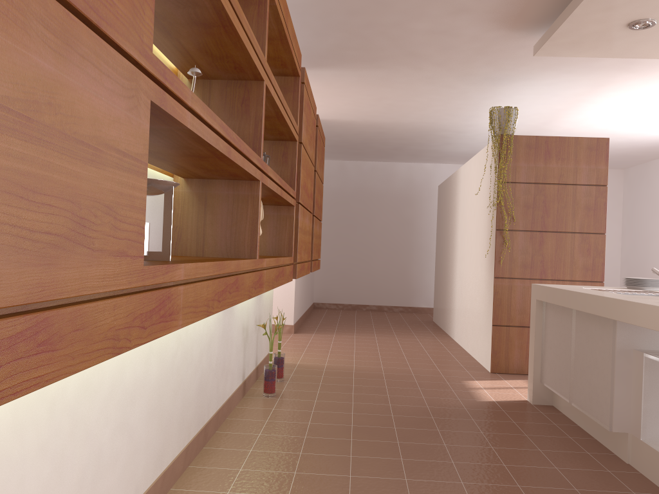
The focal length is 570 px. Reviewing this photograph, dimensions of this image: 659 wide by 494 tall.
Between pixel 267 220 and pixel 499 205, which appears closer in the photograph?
pixel 267 220

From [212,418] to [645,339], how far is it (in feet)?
7.08

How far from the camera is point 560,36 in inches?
140

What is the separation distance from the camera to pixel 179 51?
168 centimetres

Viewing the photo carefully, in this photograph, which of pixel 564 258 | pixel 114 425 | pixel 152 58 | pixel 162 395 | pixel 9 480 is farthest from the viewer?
pixel 564 258

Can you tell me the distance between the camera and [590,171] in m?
4.74

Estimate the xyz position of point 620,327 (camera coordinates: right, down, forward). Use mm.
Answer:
(1403, 389, 2749)

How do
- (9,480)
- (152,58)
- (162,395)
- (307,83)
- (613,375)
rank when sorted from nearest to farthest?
(152,58)
(9,480)
(162,395)
(613,375)
(307,83)

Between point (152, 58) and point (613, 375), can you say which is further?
point (613, 375)

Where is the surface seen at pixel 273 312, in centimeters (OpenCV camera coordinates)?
(-64, 75, 659)

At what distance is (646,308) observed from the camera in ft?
7.71

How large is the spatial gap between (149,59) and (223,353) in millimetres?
2399

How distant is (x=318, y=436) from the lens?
296cm

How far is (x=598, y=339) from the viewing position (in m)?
2.91

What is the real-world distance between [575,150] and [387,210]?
16.1 ft

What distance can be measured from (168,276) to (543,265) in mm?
4262

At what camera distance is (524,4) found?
3444mm

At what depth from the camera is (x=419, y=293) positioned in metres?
9.49

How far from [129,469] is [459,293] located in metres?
5.00

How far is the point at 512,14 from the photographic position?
359 centimetres

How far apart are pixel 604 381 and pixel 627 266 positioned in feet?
23.4

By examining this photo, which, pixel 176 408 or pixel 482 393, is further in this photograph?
pixel 482 393

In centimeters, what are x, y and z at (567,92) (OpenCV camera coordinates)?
(217, -141, 521)
